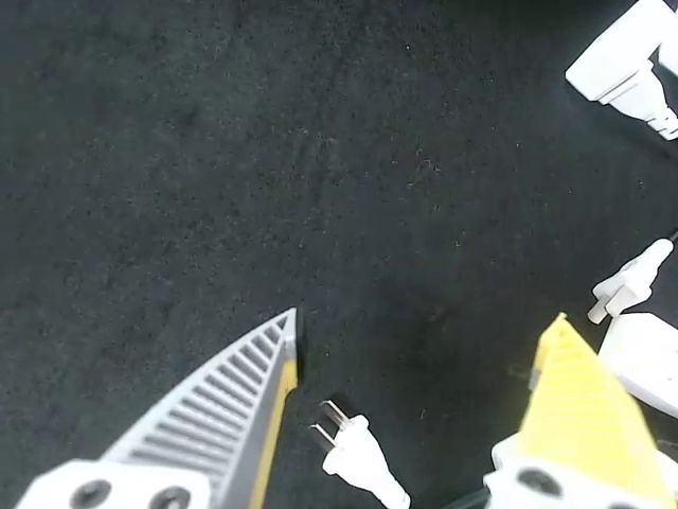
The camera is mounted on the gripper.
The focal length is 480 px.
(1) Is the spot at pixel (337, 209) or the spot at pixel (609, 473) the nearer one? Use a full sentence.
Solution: Of the spot at pixel (337, 209) and the spot at pixel (609, 473), the shallower in depth is the spot at pixel (609, 473).
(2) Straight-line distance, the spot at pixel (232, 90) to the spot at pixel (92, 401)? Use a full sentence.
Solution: The 3D distance between the spot at pixel (232, 90) and the spot at pixel (92, 401) comes to 5.6 in.
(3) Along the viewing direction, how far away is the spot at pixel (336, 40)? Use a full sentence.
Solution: The camera sees the spot at pixel (336, 40) at a depth of 9.0 in.
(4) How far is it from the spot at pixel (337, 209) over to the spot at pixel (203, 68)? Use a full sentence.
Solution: The direct distance between the spot at pixel (337, 209) and the spot at pixel (203, 68) works out to 3.5 in.
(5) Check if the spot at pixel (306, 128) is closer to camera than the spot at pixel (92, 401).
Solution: No.
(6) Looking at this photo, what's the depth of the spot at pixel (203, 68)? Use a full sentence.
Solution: The spot at pixel (203, 68) sits 8.6 in from the camera.
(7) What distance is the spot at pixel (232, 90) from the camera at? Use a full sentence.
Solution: The spot at pixel (232, 90) is at a depth of 8.6 in.
